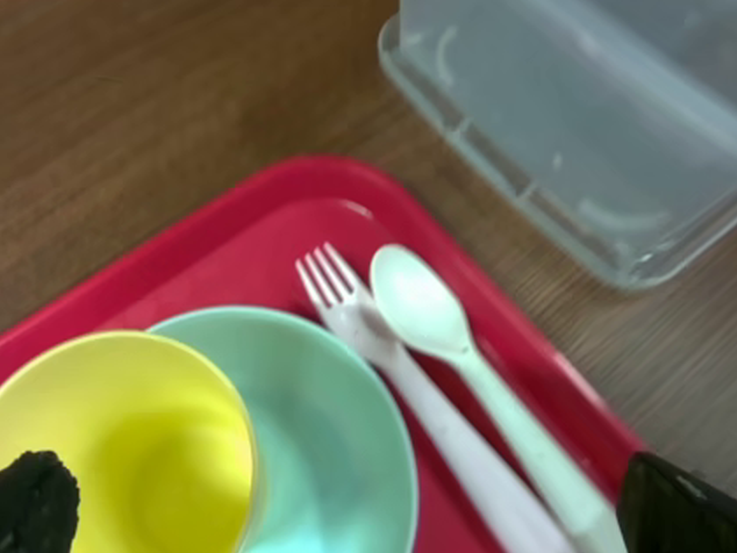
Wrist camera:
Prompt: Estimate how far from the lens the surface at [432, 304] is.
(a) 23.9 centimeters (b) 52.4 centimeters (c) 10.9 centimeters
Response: a

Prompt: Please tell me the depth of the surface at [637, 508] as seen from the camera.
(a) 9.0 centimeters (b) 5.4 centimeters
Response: a

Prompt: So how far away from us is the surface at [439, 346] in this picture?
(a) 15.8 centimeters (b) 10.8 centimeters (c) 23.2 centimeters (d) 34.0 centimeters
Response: c

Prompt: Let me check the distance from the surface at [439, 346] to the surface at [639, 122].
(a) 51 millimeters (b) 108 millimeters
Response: b

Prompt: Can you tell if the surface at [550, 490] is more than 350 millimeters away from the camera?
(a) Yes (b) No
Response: b

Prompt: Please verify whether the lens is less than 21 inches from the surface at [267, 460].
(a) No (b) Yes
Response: b

